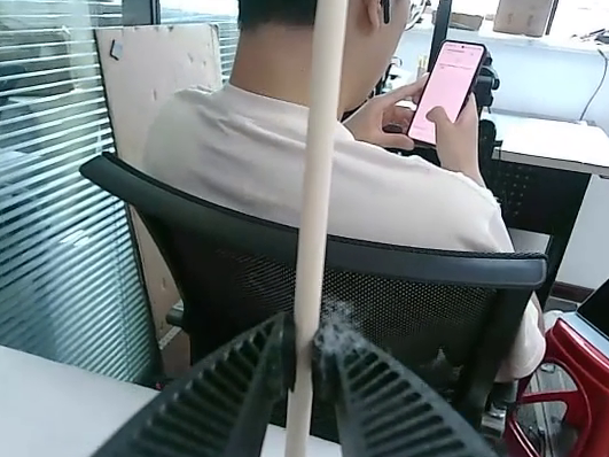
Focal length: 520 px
[INFO] est. distance the point at <608, 257> to the red stool located at <606, 419>: 118 cm.
[INFO] closer: the point at <71, 455> or the red stool located at <606, 419>: The point at <71, 455>.
[INFO] more distant of the point at <120, 76> / the point at <406, 171>: The point at <120, 76>.
[INFO] distance from camera to the point at <236, 233>: 50 cm.
[INFO] depth of the point at <263, 78>: 56 cm.
